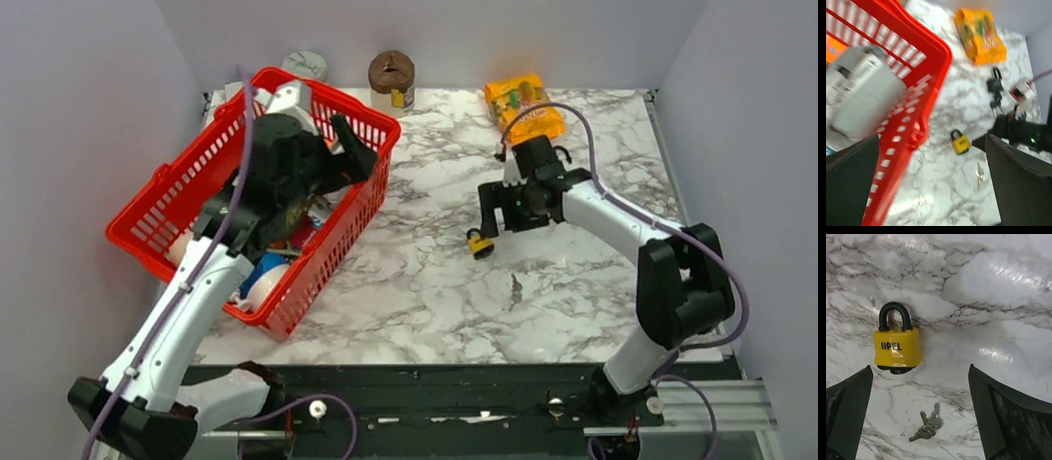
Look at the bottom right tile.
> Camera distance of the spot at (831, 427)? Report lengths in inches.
About 3 in
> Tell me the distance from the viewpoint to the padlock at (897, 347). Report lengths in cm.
About 18 cm
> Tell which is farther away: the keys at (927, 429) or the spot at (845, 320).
The keys at (927, 429)
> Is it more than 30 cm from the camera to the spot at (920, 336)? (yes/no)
No
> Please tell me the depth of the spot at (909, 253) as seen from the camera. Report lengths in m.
About 0.17 m
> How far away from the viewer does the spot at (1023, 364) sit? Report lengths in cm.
About 19 cm
